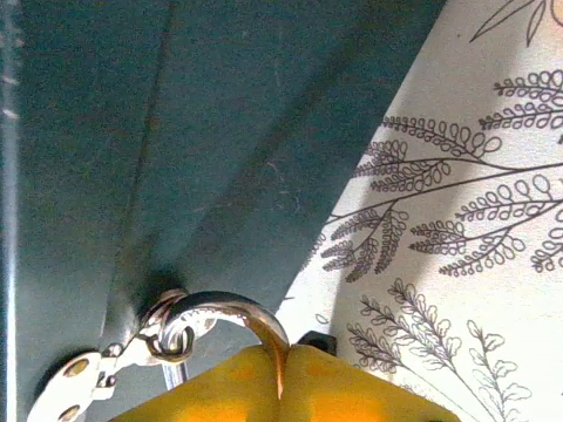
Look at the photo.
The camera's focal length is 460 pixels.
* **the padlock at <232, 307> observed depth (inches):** 3.6
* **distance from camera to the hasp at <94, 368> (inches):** 3.6
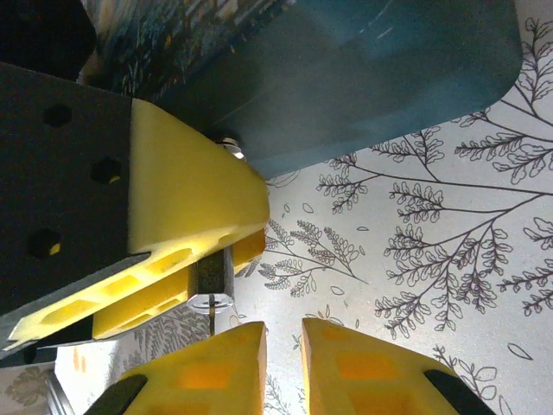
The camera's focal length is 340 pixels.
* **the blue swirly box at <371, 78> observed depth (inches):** 3.0
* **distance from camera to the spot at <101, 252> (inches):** 2.4
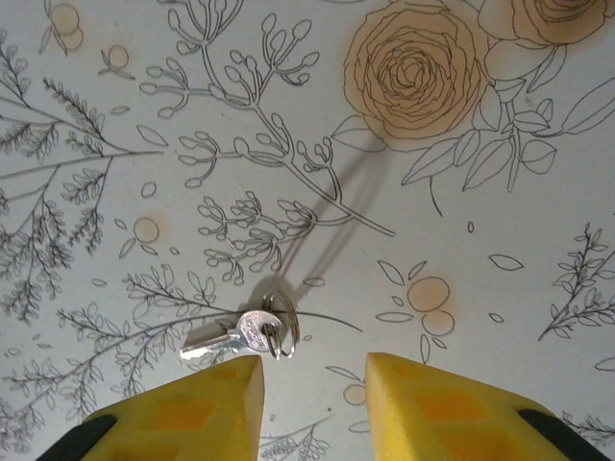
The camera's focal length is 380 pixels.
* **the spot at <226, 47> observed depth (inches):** 4.3
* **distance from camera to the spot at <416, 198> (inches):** 4.4
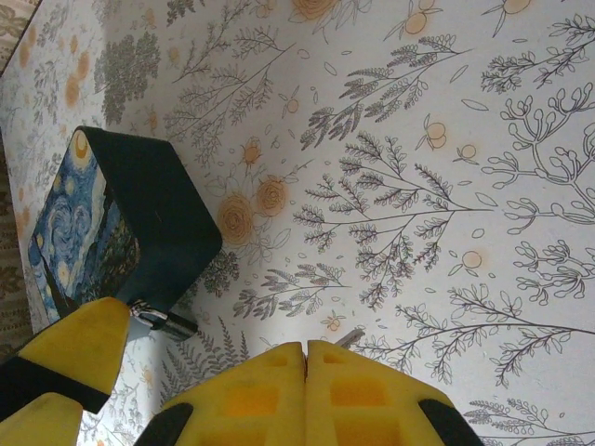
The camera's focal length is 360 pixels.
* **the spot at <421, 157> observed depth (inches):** 7.8
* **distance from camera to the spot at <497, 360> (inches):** 7.1
